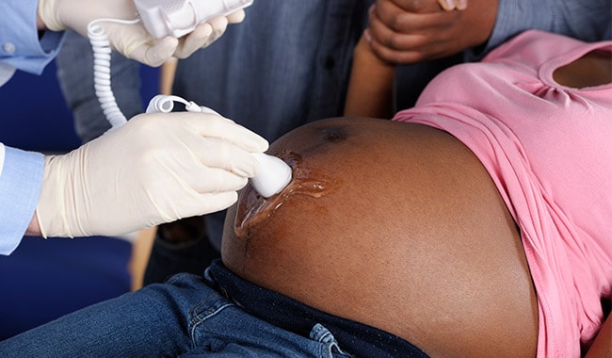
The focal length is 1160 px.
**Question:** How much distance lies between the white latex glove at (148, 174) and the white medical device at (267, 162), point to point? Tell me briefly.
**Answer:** Best guess: 3.6 inches.

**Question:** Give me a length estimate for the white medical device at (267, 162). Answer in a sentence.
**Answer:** I'd guess 4.7 inches.

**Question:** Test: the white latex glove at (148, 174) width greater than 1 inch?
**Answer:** Yep

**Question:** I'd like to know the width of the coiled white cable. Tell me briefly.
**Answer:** Somewhere near 0.5 inches.

